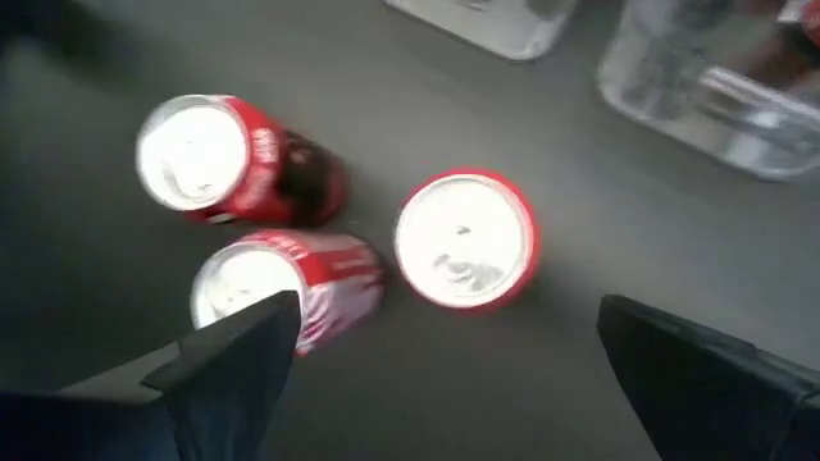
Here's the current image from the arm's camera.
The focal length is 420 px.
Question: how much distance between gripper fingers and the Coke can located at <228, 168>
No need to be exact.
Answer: 139 mm

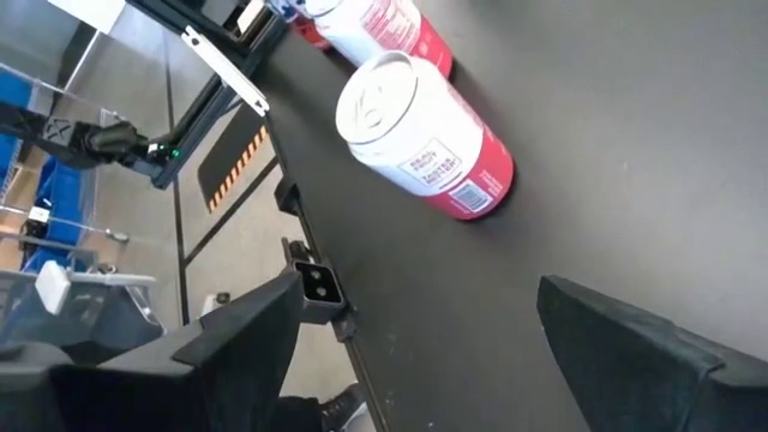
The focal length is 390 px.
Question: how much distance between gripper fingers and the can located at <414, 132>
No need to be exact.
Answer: 110 mm

